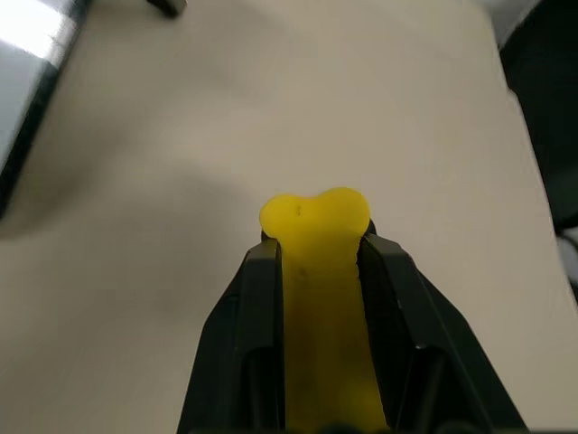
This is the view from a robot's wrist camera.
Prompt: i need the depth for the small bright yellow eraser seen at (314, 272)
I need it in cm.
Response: I'd estimate 9.2 centimetres.

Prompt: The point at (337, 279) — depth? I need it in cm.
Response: 9.1 centimetres.

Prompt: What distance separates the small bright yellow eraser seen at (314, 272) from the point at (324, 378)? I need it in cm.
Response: About 2.5 centimetres, straight-line.

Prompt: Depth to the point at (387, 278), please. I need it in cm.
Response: Maybe 7.2 centimetres.

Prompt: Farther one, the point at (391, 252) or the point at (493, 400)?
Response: The point at (391, 252), I'd say.

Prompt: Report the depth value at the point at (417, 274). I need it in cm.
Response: Approximately 7.3 centimetres.

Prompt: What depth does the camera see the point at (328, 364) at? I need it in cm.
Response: Roughly 8.3 centimetres from the viewpoint.

